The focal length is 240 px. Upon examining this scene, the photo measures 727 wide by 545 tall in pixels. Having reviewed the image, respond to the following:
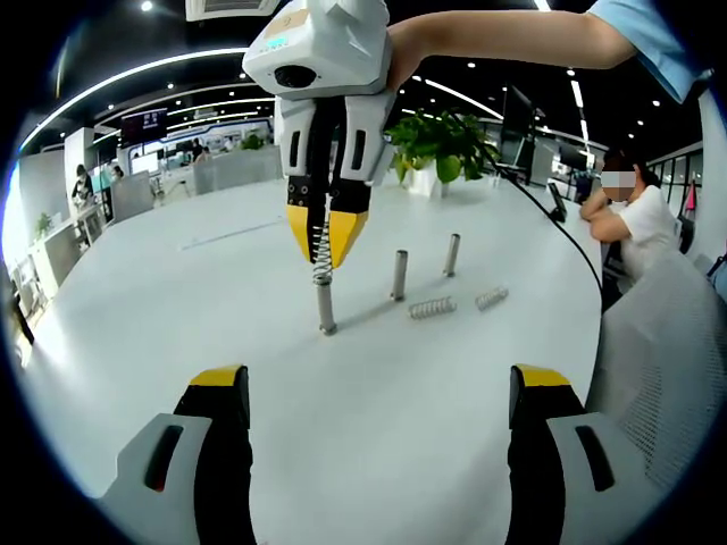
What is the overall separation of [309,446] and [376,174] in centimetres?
18.2

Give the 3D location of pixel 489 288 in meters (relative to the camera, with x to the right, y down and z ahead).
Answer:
(0.152, 0.030, 0.288)

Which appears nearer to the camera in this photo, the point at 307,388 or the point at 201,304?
the point at 307,388

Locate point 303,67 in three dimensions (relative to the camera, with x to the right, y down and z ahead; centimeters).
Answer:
(-3.5, -10.0, 8.7)

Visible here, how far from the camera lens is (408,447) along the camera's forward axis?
0.399 ft

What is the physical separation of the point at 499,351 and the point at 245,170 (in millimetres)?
1161

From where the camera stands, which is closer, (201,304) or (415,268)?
(201,304)

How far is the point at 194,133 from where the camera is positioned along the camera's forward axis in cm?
385.2

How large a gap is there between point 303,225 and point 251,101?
6698 mm

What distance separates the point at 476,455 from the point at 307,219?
0.205 meters

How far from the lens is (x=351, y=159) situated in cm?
14.1

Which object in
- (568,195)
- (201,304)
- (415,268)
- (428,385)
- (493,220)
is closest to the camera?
(428,385)

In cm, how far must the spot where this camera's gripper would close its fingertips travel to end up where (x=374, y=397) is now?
5.8

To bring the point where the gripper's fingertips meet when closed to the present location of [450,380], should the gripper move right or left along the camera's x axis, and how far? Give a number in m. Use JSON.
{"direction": "right", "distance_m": 0.059}

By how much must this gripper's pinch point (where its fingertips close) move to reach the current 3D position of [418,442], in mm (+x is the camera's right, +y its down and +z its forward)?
(27, 58, 10)

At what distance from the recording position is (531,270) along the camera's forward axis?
13.20 inches

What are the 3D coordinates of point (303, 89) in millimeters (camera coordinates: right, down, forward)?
(-41, -105, 110)

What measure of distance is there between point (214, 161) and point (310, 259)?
104.1cm

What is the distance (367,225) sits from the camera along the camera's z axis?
470mm

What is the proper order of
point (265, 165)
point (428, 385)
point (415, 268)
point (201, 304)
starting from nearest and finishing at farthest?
point (428, 385) → point (201, 304) → point (415, 268) → point (265, 165)

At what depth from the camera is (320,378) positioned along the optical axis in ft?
0.560

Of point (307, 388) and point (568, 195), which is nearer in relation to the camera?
point (307, 388)

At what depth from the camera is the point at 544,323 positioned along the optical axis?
225 millimetres

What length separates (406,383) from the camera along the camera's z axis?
6.69 inches

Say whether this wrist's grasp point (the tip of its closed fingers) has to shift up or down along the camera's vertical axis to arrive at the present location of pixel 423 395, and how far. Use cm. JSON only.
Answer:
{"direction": "down", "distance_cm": 3.9}

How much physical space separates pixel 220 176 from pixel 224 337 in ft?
3.241

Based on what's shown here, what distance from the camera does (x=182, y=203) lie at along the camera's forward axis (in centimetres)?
71.6
